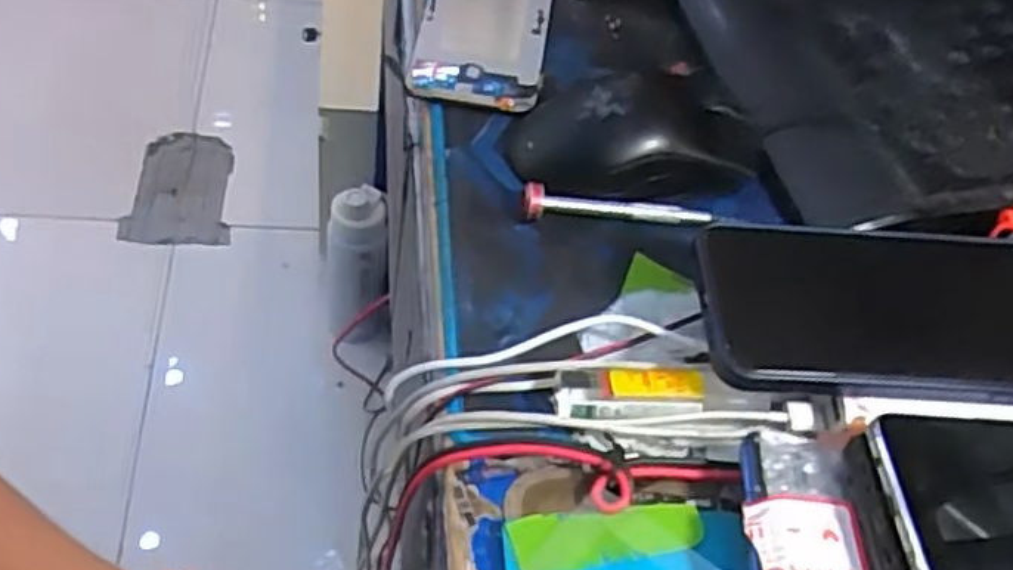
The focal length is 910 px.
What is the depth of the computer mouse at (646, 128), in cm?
44.3
